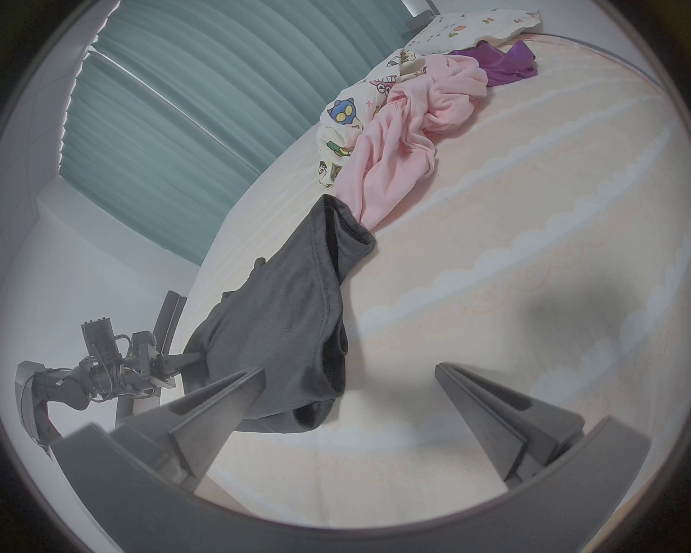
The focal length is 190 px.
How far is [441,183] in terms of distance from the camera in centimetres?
14.8

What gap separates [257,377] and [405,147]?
217 millimetres

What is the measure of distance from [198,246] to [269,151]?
1.50 meters

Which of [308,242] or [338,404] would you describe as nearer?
[338,404]

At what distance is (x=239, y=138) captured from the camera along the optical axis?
1.14m

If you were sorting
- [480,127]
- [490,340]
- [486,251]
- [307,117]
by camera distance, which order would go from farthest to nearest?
[307,117]
[480,127]
[486,251]
[490,340]

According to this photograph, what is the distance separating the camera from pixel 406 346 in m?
0.11

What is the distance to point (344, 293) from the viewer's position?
16.0cm

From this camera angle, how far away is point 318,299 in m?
0.15

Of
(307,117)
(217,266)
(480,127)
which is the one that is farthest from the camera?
(307,117)

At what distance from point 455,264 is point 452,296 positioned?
0.88 inches

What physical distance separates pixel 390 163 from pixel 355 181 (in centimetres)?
3.5

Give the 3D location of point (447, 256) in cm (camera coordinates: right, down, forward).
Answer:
(7.0, -1.4, 11.7)

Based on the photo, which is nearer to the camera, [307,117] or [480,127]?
[480,127]

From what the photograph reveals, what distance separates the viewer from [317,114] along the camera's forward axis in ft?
3.65

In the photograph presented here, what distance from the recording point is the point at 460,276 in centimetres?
10.6

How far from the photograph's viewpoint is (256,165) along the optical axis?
53.34 inches

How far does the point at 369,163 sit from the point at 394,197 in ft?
0.14

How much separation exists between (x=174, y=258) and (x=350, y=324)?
280.5 cm

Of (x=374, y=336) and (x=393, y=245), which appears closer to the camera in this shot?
(x=374, y=336)

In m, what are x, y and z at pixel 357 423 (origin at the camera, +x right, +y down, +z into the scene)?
(0.008, 0.093, 0.100)

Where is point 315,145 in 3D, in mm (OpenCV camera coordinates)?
(-93, -414, 514)

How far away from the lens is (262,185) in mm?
798
